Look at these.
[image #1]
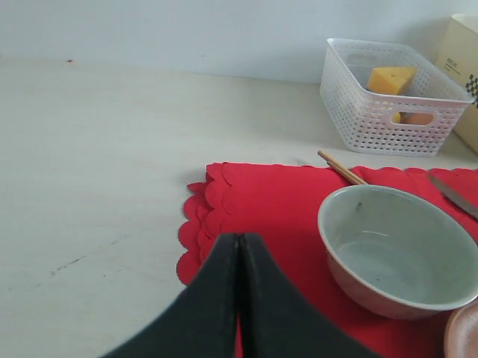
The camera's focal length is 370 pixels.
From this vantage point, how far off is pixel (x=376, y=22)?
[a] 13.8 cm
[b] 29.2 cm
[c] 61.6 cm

[c]

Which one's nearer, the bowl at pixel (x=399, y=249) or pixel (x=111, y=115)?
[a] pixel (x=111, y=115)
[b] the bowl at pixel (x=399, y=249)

[b]

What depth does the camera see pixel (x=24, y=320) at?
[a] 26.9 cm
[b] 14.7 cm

[a]

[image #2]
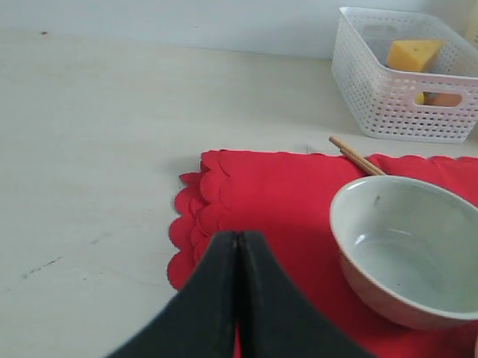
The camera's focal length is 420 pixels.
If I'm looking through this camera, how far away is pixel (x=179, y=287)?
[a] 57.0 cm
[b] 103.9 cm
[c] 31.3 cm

[c]

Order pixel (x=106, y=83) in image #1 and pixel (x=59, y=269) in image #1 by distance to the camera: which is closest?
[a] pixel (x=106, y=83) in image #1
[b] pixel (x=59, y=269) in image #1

[b]

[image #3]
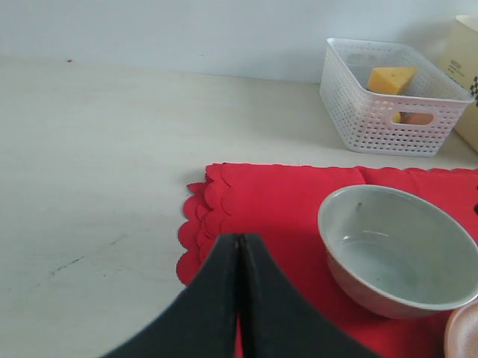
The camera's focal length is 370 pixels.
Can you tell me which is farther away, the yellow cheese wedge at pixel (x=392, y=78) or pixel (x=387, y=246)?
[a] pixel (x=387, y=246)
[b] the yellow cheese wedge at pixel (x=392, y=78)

[b]

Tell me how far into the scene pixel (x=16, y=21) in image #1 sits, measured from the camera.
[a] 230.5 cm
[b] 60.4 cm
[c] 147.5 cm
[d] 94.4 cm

[b]

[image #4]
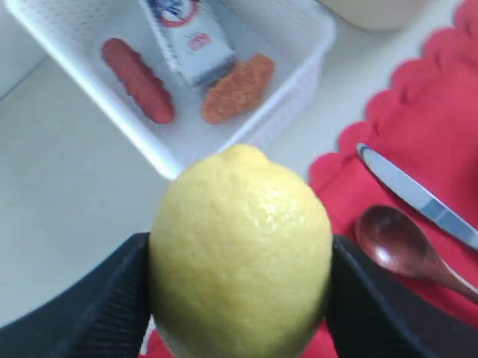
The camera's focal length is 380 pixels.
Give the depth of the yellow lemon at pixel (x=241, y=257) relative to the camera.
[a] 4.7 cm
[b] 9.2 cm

[b]

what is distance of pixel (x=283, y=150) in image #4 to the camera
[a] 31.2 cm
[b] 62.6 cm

[a]

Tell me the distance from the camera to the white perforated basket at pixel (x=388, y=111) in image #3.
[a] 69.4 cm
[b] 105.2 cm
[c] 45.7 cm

[c]

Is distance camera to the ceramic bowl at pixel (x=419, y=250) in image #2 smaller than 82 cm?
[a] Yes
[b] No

[a]

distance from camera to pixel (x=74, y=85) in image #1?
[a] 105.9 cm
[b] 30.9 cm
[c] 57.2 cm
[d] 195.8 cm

[c]

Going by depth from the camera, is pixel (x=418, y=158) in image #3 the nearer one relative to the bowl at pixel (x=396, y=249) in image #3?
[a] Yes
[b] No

[b]

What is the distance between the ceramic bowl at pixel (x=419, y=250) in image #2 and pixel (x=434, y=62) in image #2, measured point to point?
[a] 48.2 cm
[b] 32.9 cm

[b]

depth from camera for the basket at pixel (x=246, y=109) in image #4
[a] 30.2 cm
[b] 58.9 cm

[a]

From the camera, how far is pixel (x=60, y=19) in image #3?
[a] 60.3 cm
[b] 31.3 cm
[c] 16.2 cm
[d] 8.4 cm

[a]

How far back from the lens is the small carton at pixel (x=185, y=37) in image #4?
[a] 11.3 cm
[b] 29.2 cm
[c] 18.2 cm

[b]

